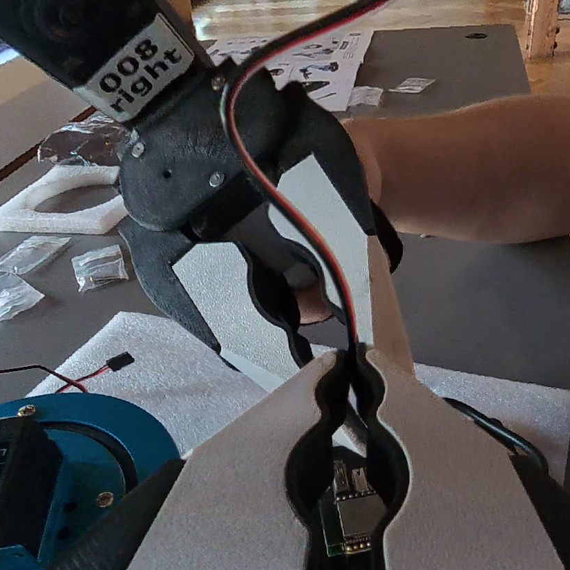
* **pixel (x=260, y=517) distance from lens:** 80 millimeters
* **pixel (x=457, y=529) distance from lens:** 73 millimeters
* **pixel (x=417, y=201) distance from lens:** 336 millimeters
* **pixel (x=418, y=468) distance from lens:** 87 millimeters
